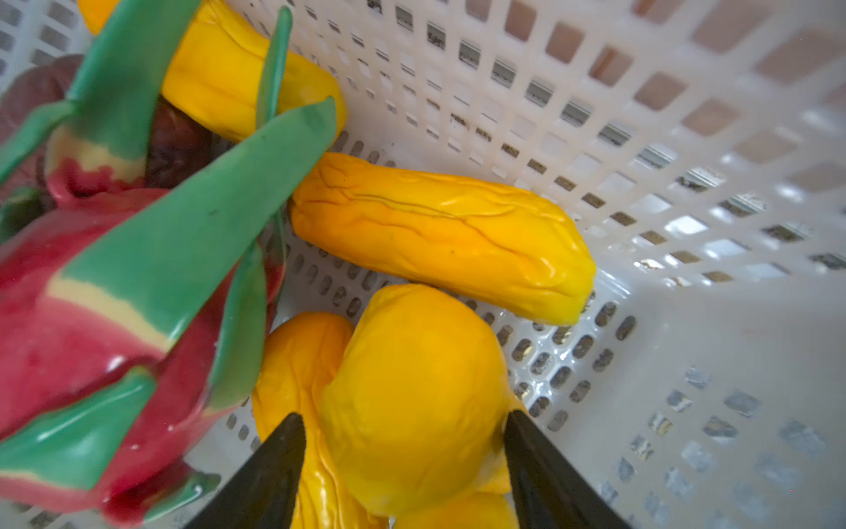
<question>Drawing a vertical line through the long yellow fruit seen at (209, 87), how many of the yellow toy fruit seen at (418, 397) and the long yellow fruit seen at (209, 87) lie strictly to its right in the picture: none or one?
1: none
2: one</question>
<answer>2</answer>
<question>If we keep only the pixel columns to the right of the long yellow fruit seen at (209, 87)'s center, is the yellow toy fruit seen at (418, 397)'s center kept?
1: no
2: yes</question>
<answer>2</answer>
